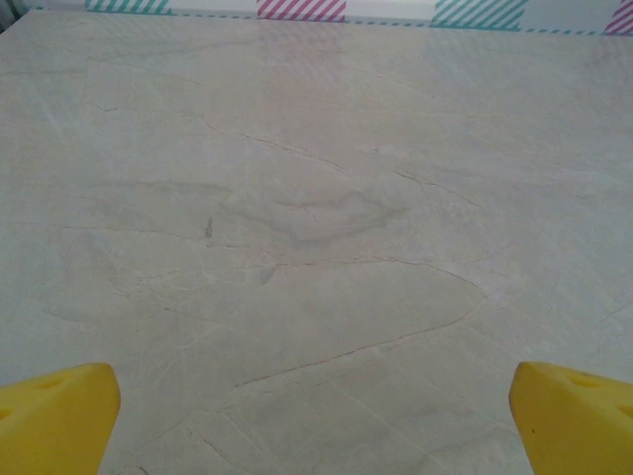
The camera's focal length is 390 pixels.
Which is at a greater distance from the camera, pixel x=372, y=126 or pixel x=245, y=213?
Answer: Pixel x=372, y=126.
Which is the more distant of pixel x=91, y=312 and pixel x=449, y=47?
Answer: Pixel x=449, y=47.
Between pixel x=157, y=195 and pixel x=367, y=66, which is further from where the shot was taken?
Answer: Pixel x=367, y=66.
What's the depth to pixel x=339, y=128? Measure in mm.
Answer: Approx. 260 mm.
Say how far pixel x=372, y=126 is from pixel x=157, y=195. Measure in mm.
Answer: Approx. 145 mm.
